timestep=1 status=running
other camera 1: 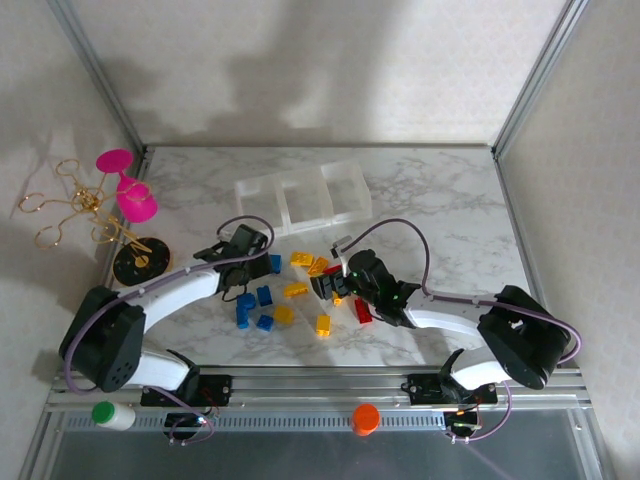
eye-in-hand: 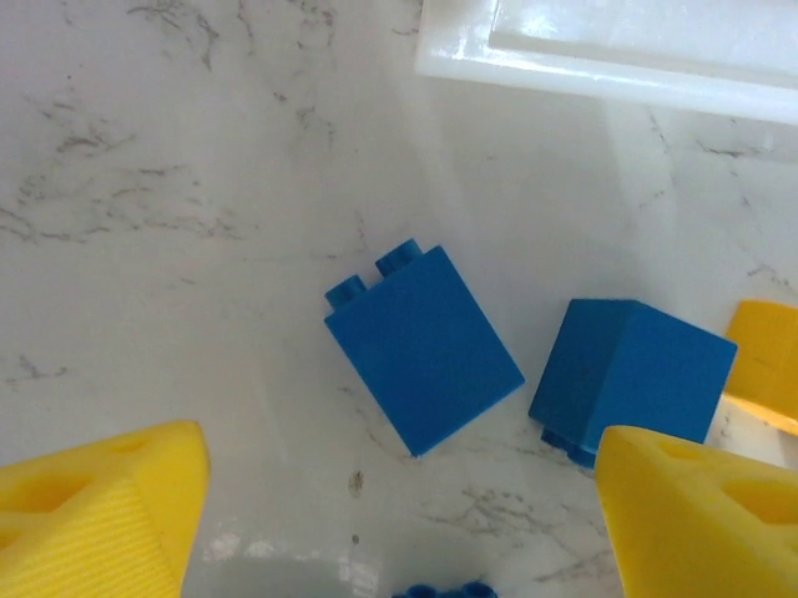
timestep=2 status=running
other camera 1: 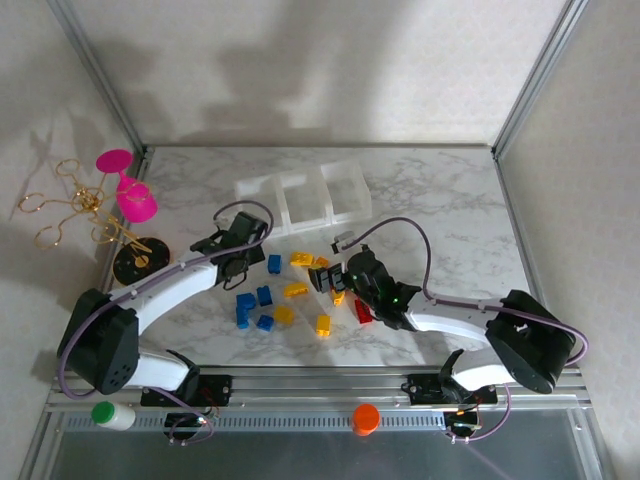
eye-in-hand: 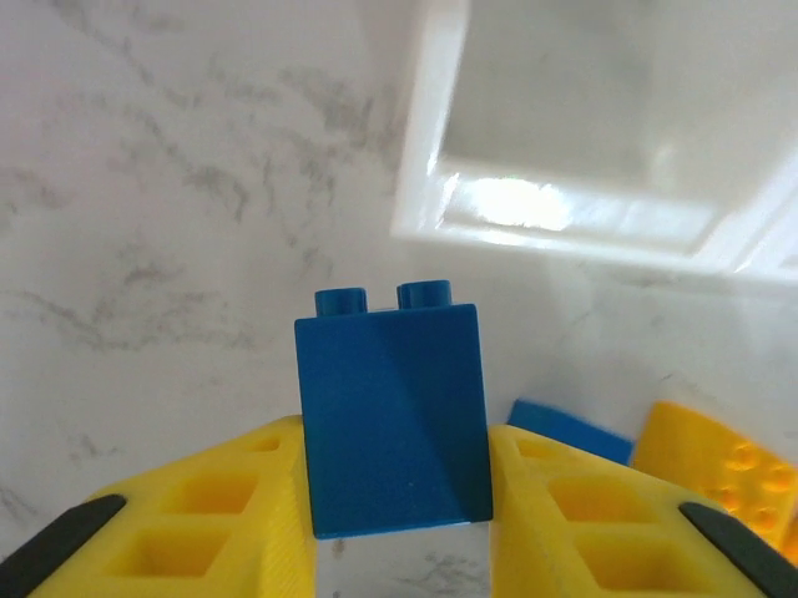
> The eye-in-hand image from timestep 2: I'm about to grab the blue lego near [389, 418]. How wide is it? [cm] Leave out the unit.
3.2
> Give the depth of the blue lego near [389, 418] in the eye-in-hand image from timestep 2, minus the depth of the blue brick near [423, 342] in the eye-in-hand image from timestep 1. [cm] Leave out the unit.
-2.6
